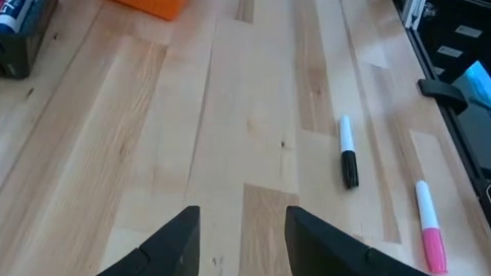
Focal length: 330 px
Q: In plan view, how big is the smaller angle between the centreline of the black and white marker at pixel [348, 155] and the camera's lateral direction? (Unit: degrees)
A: 85
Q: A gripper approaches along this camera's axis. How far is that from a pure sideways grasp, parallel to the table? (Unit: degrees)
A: 47
